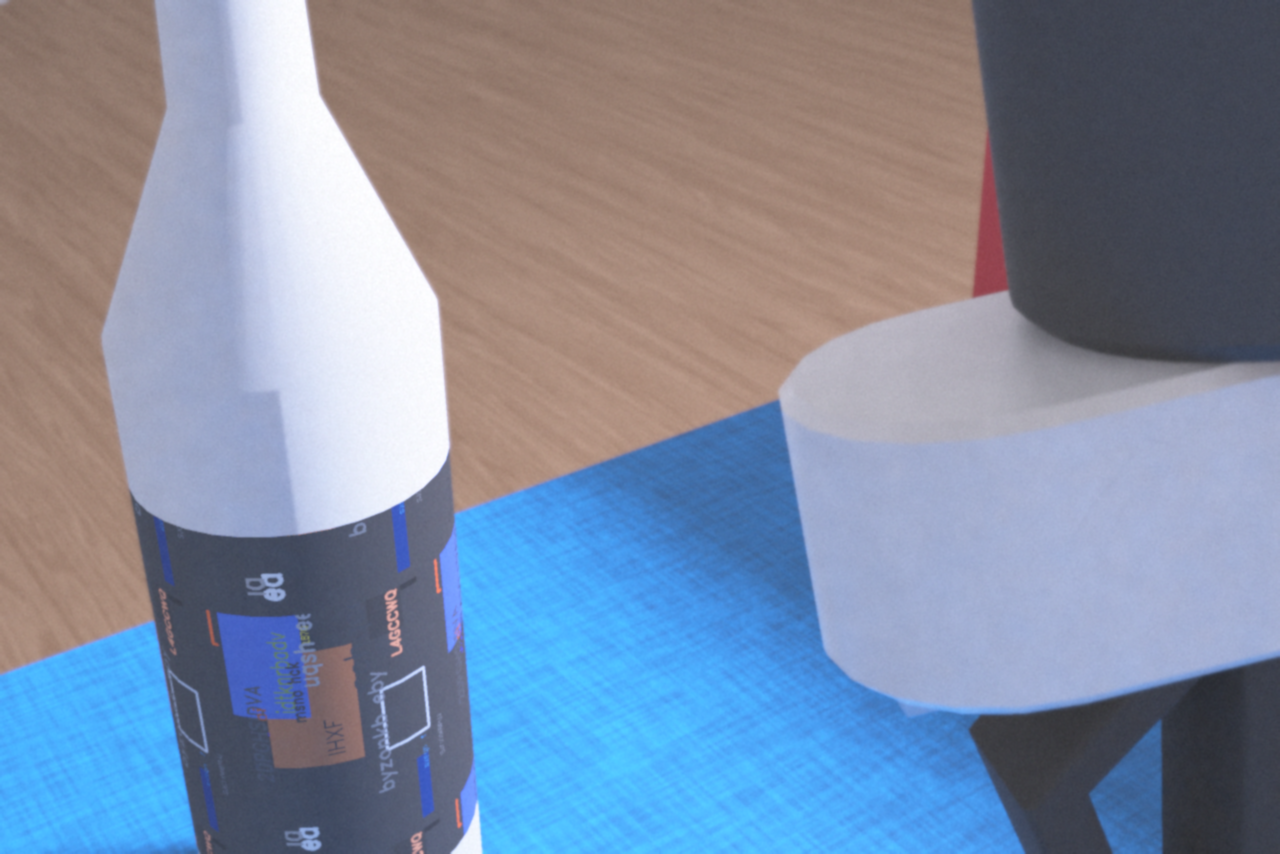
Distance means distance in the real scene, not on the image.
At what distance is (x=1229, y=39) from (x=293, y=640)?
26.4cm

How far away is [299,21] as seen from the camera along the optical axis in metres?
0.338

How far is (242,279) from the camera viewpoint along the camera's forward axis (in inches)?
13.31

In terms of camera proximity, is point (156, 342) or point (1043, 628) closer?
point (1043, 628)

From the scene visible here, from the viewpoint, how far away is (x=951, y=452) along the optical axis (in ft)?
0.585

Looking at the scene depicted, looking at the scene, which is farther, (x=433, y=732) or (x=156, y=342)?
(x=433, y=732)

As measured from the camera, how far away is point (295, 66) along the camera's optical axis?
0.339m

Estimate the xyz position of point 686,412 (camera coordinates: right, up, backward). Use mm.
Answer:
(62, 19, -2150)

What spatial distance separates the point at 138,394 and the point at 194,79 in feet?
0.225

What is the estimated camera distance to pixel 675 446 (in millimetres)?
703

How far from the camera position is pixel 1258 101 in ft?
0.540

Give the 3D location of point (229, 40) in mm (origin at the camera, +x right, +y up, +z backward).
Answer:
(-83, 78, -328)

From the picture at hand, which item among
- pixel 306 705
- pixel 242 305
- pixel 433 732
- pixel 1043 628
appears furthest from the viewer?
pixel 433 732

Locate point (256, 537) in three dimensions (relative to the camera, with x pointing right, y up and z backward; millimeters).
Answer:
(-85, -24, -357)

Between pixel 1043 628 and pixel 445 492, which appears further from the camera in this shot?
pixel 445 492

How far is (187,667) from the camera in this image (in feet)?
1.259

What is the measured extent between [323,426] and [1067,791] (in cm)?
19.4

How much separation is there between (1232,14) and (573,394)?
204.5 centimetres

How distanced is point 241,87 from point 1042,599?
21.6 cm

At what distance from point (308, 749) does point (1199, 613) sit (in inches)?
9.93

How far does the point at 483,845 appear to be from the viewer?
485mm

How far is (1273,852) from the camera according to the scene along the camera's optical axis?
0.211 meters

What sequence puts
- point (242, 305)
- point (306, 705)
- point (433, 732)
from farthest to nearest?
1. point (433, 732)
2. point (306, 705)
3. point (242, 305)
